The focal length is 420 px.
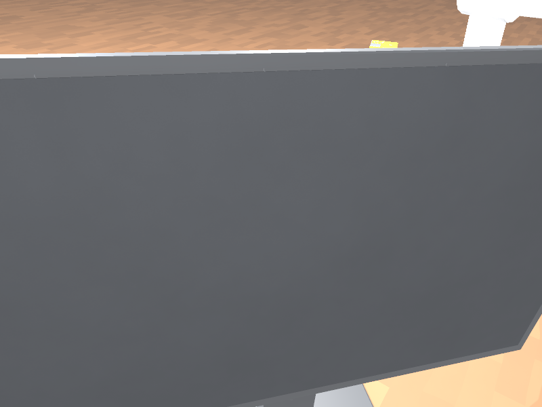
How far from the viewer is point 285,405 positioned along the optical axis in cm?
42.7

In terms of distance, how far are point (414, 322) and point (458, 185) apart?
14.7 cm

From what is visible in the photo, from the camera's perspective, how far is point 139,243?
0.852 feet

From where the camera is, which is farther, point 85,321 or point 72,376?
point 72,376

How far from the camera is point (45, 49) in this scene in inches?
66.59

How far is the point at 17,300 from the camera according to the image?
0.26 m

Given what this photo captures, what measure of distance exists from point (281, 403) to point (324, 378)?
5.8 centimetres

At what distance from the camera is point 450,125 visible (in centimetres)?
26.9

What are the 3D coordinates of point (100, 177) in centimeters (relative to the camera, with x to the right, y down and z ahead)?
(-9.3, -1.4, 22.9)

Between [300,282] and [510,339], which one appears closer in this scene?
[300,282]

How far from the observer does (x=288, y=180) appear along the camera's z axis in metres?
0.26

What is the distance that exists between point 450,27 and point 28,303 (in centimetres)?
274.1

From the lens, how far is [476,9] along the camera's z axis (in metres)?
0.86

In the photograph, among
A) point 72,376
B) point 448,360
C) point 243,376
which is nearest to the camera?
point 72,376

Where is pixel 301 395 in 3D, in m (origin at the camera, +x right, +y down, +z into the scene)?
(0.029, 0.186, 0.406)

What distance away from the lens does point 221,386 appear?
0.36 metres

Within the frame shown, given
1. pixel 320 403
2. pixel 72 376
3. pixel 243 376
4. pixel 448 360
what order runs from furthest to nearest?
pixel 320 403
pixel 448 360
pixel 243 376
pixel 72 376

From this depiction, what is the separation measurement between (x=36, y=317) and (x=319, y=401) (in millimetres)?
343

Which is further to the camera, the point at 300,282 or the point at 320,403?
the point at 320,403

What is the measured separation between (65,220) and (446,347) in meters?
0.37

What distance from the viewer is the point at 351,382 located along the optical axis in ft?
1.36

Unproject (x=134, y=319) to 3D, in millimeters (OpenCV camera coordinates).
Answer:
(-96, 81, 294)

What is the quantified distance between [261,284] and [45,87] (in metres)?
0.19
